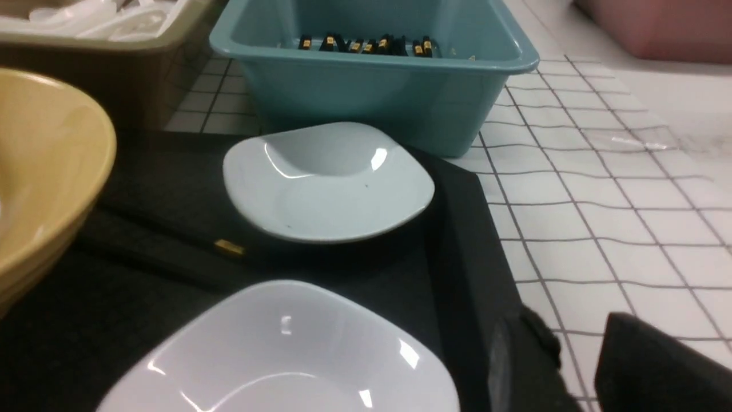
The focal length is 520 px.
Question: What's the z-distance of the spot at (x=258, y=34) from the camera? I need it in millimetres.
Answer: 451 millimetres

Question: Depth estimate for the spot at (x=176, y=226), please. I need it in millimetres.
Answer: 332 millimetres

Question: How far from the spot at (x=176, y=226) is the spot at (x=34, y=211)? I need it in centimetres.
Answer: 7.6 centimetres

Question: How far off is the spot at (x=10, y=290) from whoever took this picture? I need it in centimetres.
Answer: 20.7 centimetres

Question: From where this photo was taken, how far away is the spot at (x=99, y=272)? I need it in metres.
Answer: 0.299 metres

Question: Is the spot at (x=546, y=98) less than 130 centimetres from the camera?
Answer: Yes

